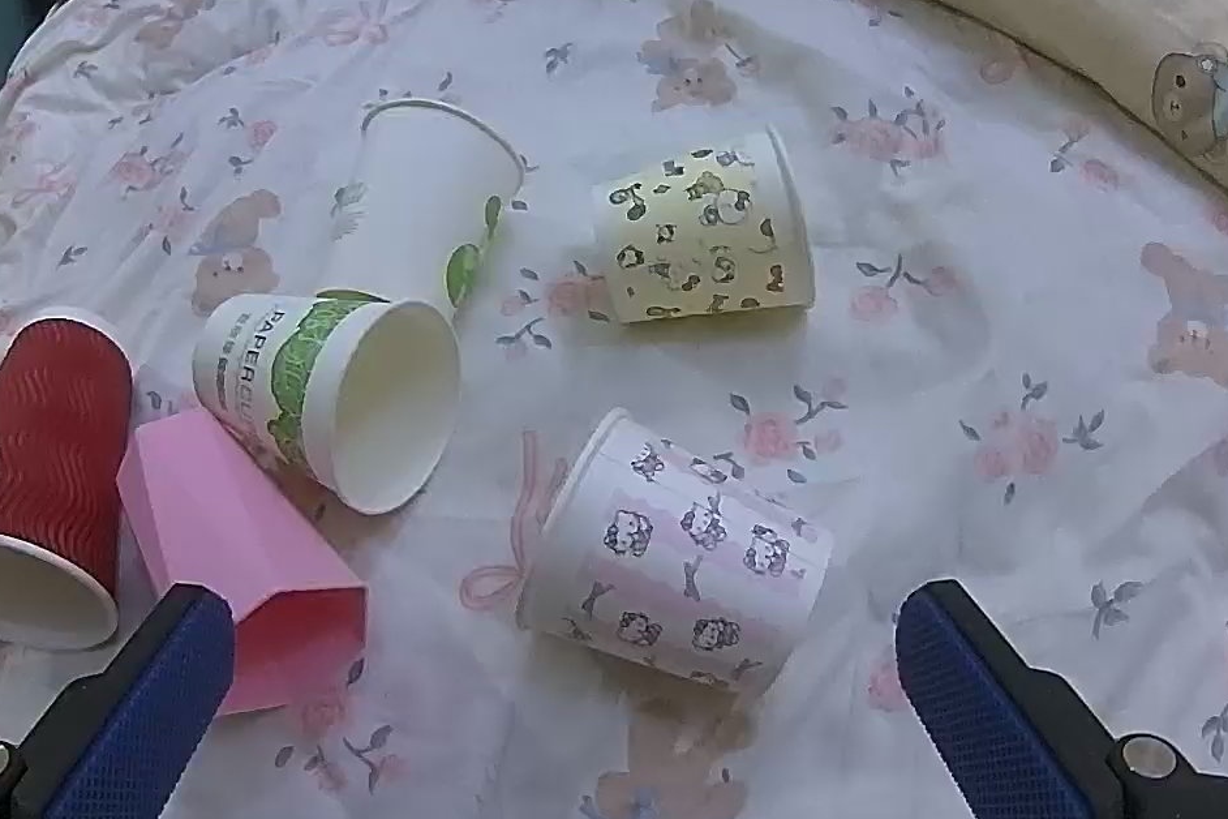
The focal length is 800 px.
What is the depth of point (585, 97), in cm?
38.5
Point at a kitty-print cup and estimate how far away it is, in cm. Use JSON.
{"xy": [682, 552], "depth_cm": 19.7}
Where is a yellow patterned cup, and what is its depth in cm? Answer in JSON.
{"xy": [704, 244], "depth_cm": 26.5}
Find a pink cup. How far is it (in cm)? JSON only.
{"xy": [241, 558], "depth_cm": 21.9}
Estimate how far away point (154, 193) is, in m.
0.400
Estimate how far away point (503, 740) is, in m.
0.232
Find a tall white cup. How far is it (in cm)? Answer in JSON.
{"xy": [429, 191], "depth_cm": 28.9}
